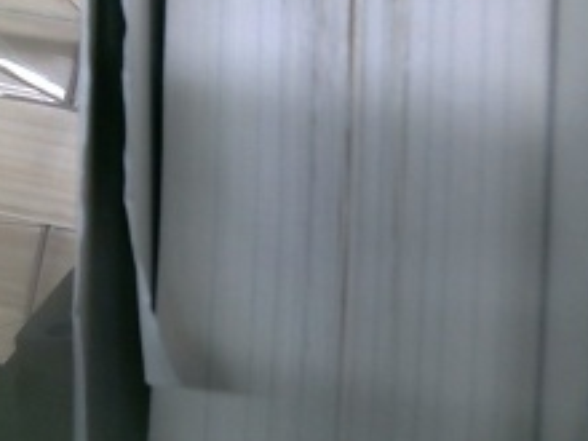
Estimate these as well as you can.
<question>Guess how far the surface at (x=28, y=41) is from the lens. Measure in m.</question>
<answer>0.271</answer>
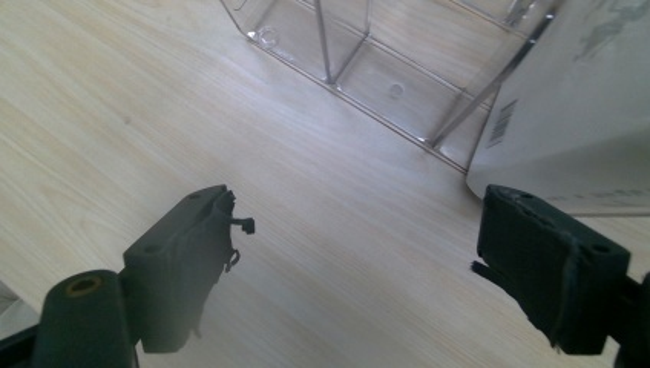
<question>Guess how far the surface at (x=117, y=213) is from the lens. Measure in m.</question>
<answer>0.243</answer>
